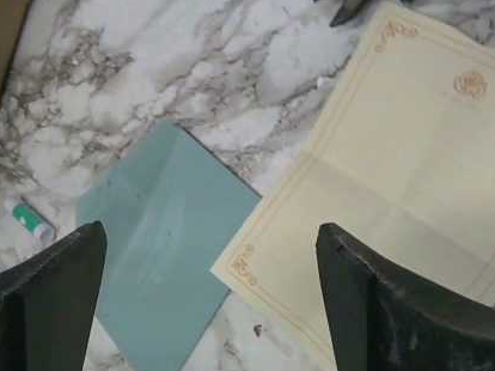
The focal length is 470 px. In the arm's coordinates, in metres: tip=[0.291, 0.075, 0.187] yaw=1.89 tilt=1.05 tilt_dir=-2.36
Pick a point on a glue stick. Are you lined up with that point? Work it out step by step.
Glue stick: at (17, 207)
Spot straight below the gripper: (397, 204)
Gap right in the picture ~ -0.423 m
Gap up in the picture ~ -0.010 m
Picture right, in the arm's axes = (cos(yaw), sin(yaw)) = (cos(1.89), sin(1.89)) = (-0.314, 0.949)
Picture up, in the arm's axes = (-sin(yaw), cos(yaw)) = (-0.949, -0.314)
Move = gap right * picture right + gap up * picture up = -0.423 * (-0.314, 0.949) + (-0.010) * (-0.949, -0.314) = (0.142, -0.398) m
New position = tip + move = (0.291, 0.075) + (0.142, -0.398) = (0.433, -0.323) m
Length of the move = sqrt(0.142**2 + (-0.398)**2) = 0.423 m
Lined up (within 0.02 m)? 0.423 >= 0.02, so no
